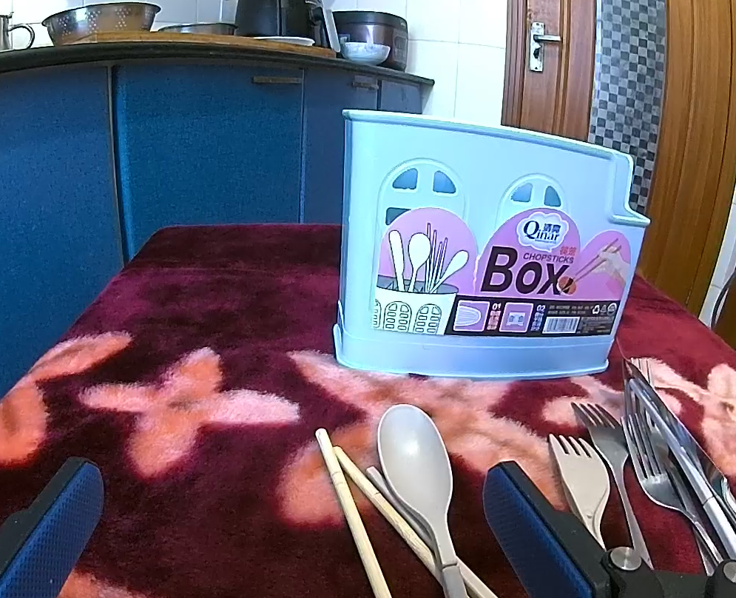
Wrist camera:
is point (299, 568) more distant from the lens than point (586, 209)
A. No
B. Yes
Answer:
A
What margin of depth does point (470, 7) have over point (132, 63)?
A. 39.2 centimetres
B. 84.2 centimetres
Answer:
B
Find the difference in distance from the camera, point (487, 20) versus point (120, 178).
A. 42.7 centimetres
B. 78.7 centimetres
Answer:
B
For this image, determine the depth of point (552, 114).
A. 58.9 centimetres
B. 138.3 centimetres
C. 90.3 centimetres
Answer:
B
